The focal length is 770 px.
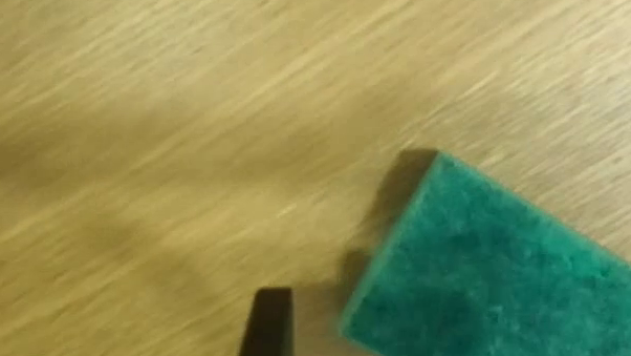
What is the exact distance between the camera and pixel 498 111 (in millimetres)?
232

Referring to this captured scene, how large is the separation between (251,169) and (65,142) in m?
0.055

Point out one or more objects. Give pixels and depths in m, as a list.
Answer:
- counter [116,8]: 0.229 m
- sponge [509,308]: 0.223 m

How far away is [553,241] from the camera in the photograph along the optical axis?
221 millimetres

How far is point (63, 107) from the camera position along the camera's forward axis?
0.232m

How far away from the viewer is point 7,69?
231 millimetres

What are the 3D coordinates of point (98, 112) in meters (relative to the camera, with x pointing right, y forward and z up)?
(-0.064, 0.233, 0.019)

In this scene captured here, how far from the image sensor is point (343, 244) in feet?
0.779

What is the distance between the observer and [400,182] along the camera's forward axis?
0.235m

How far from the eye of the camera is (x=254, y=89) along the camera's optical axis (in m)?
0.232

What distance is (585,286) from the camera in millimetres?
223

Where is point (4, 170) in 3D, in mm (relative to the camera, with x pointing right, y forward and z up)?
(-92, 234, 2)

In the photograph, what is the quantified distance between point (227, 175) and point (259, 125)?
0.059ft

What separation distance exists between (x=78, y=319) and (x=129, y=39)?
0.284 feet

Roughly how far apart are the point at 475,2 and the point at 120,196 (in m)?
0.121
